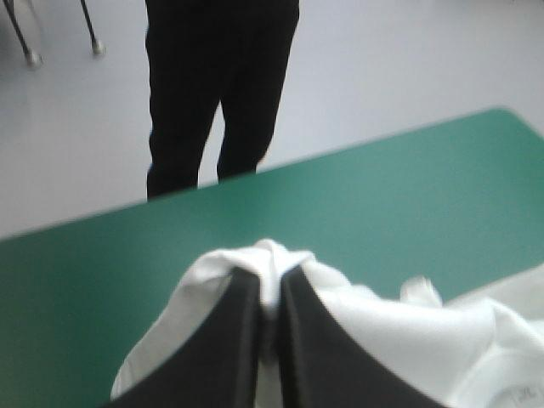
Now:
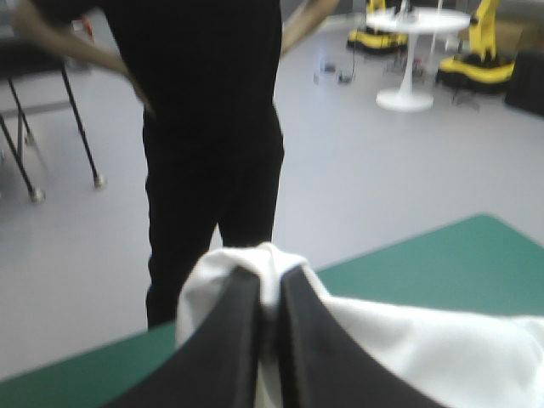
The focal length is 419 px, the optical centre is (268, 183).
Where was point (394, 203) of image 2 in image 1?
[404, 99]
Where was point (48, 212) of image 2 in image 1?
[45, 75]
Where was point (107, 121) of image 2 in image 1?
out of view
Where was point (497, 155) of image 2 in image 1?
[520, 58]
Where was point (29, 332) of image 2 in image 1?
[31, 191]
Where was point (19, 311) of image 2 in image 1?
[21, 170]
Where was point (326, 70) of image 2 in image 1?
out of view
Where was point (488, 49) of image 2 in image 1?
out of view
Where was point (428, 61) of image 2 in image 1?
out of view
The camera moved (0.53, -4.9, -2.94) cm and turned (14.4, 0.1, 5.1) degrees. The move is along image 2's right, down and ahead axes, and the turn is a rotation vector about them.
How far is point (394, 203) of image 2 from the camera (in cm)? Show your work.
Match in image 1: (404, 99)
Lens distortion: small
Corrected for the turn = (404, 99) rotated by (-14.4, -0.1, -5.1) degrees = (397, 194)
Parallax in y = 194 - 203 = -9 px, too small to triangulate
Estimated depth ≈ 238.5 cm
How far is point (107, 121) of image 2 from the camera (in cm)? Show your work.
Match in image 1: out of view, so can't triangulate
Estimated depth ≈ 369.6 cm
